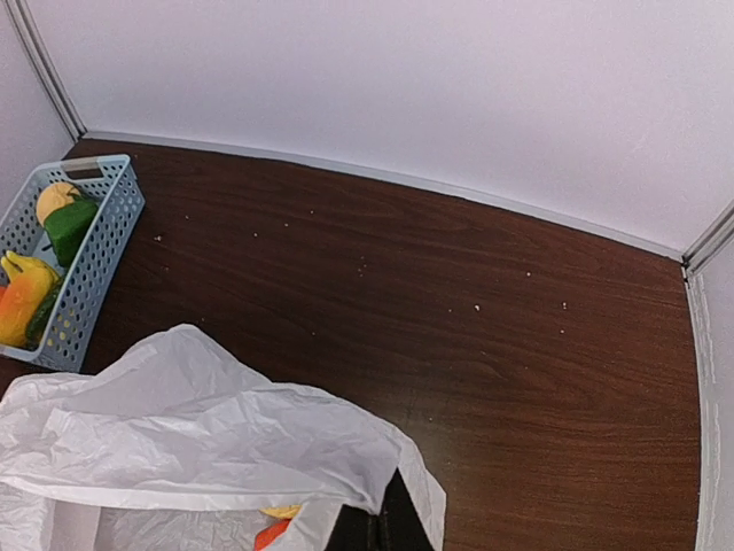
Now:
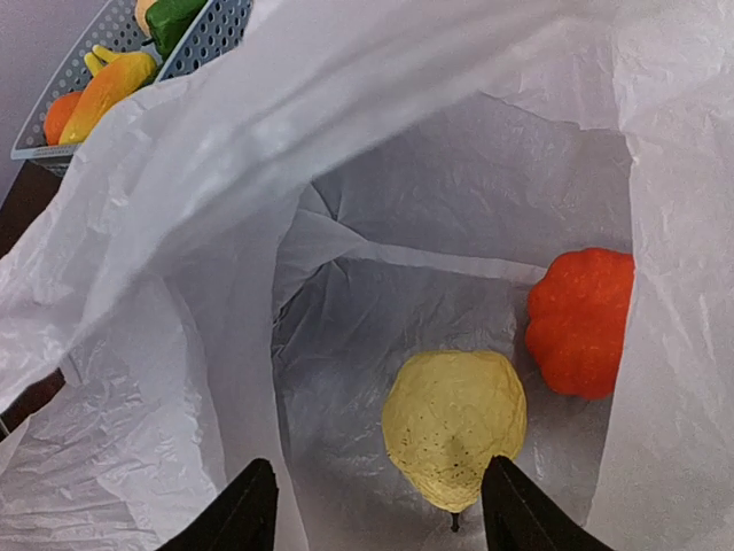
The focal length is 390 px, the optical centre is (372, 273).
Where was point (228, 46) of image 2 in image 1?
[103, 266]
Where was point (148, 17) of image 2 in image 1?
[46, 227]
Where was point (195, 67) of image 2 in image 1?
[80, 290]
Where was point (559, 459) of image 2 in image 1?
out of view
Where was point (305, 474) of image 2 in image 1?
out of view
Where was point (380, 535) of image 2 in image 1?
out of view
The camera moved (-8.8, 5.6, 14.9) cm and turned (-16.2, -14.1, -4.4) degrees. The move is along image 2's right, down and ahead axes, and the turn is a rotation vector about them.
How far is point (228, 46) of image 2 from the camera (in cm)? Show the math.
Match in image 1: (103, 266)
Lens distortion: too large to triangulate
Estimated depth ≈ 29.9 cm
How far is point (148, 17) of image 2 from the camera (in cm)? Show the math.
Match in image 1: (46, 227)
Lens distortion: too large to triangulate
Estimated depth ≈ 29.7 cm
